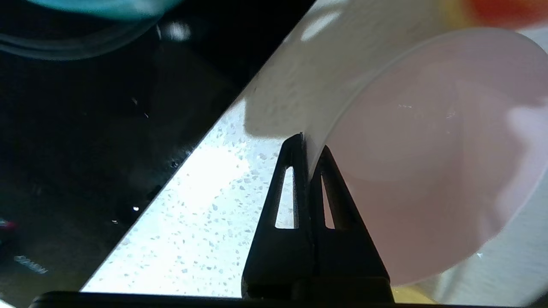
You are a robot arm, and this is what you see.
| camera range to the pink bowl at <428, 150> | 17.7 cm |
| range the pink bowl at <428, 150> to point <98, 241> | 23.6 cm |
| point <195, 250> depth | 20.9 cm |
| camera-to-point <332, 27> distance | 16.7 cm |
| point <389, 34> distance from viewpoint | 16.9 cm |
